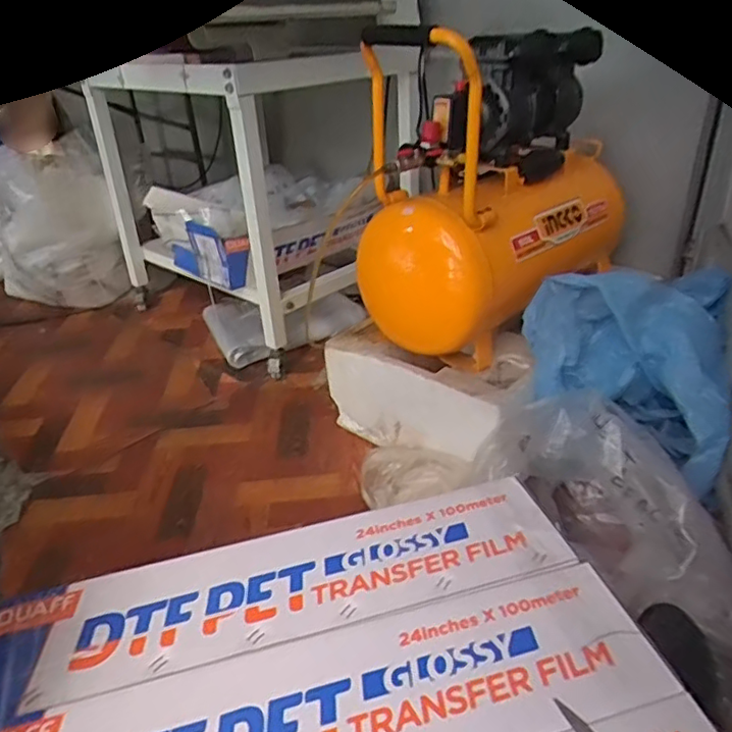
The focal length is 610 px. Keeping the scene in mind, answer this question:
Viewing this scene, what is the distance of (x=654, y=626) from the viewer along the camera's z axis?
33.87 inches

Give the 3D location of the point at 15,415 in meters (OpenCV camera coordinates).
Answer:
(-0.912, 0.129, 1.588)

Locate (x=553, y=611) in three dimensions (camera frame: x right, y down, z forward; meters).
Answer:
(0.186, 0.244, 0.607)

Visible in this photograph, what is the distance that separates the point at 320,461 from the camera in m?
1.390

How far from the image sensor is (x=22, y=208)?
1.890 meters

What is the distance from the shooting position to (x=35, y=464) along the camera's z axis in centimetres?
140.7

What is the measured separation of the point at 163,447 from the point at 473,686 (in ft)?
3.477

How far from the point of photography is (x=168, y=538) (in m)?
1.171

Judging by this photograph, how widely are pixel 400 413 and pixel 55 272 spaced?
1.456 m

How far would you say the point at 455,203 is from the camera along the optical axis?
111.9cm

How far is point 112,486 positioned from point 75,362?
24.80 inches

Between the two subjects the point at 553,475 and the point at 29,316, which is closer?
the point at 553,475

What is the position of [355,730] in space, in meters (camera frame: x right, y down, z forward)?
(-0.009, 0.311, 0.519)

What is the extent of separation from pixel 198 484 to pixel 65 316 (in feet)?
4.061

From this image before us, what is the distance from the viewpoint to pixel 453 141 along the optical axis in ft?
3.413

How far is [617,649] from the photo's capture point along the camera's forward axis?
0.568 m

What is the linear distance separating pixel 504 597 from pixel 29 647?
1.591ft

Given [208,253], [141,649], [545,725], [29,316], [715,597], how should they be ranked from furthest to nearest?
[29,316], [208,253], [715,597], [141,649], [545,725]

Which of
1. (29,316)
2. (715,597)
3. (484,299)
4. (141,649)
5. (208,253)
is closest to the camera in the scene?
(141,649)

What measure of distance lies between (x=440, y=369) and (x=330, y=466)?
13.66 inches

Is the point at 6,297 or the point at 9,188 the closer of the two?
the point at 9,188

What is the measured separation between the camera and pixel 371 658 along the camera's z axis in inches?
22.80

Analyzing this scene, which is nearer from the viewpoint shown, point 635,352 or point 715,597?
point 715,597
